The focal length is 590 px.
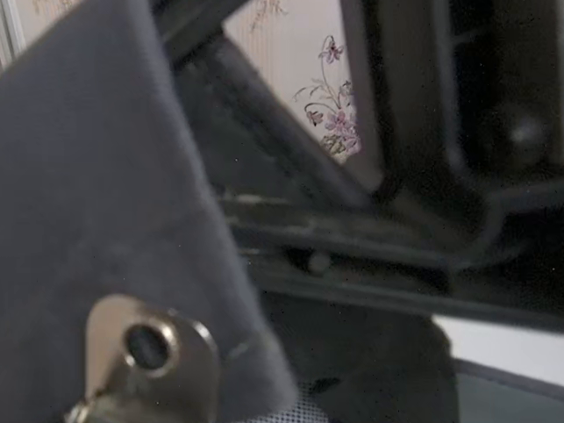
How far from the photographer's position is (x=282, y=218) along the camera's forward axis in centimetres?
8.0

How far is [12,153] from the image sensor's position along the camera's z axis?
2.43 inches

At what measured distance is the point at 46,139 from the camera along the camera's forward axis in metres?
0.061

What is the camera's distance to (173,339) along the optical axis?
2.24 inches

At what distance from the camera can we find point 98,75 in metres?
0.060

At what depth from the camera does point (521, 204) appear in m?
0.072

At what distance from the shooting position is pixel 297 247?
78mm

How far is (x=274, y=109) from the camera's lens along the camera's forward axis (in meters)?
0.080

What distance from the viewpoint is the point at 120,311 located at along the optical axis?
58 mm
